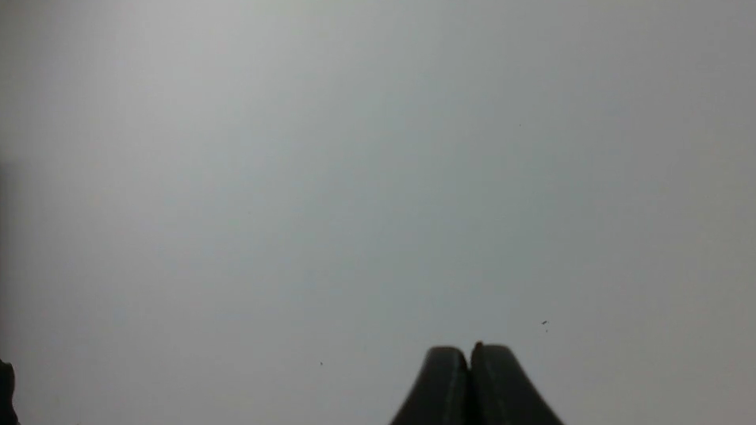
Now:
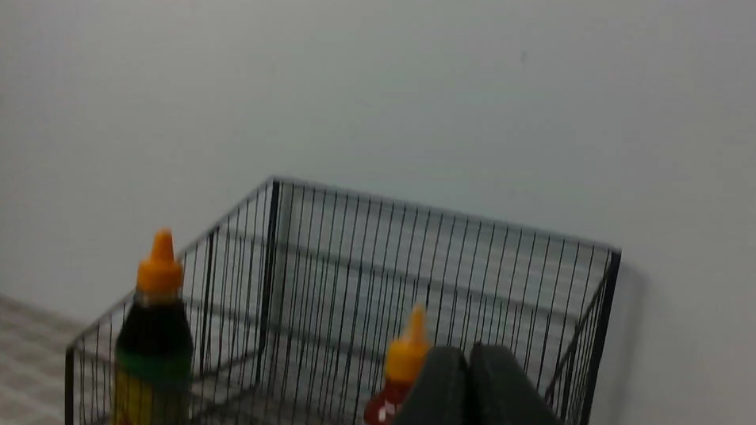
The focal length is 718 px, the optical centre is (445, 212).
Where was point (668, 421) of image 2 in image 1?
out of view
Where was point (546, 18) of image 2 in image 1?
[568, 288]
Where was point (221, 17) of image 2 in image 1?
[284, 325]
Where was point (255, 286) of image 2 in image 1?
out of view
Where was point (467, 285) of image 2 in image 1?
out of view
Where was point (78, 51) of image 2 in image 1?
[160, 371]
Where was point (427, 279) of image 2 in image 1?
out of view
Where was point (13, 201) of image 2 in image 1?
out of view
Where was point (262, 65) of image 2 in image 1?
[324, 362]
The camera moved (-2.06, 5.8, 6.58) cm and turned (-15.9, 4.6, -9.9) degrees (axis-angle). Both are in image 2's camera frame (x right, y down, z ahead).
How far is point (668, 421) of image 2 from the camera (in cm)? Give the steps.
Same point in image 1: out of view, so can't triangulate
Depth by eye: about 60.5 cm
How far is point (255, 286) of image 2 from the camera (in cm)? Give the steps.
Same point in image 1: out of view, so can't triangulate
Depth by eye: about 75.6 cm
